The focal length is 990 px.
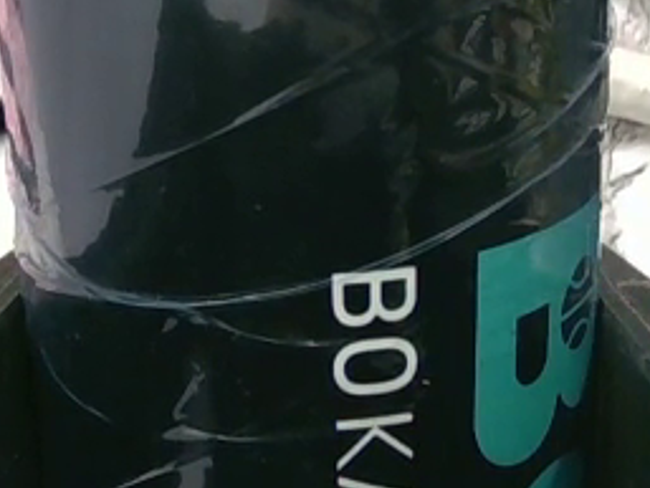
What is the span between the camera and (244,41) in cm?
7.7

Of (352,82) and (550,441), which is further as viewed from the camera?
(550,441)

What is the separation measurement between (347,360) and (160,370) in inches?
0.68

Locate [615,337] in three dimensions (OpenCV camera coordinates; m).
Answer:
(0.031, 0.010, 0.107)

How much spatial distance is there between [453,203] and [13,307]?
5.5 centimetres

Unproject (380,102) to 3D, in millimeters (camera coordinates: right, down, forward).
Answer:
(5, -12, 80)

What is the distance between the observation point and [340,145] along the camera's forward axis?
8.1 centimetres

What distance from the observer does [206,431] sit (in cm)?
9.3

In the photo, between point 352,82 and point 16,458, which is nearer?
point 352,82

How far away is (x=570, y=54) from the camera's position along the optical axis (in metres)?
0.087

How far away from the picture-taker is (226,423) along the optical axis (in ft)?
0.302

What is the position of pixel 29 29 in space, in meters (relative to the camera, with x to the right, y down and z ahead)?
(-0.026, -0.019, 0.086)

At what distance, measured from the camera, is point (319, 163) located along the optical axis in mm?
81

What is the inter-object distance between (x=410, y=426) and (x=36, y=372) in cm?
4.5

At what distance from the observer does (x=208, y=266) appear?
3.39 inches

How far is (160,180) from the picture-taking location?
0.276 ft

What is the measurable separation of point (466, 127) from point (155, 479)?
4.5cm

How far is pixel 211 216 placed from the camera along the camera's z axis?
8.4 cm
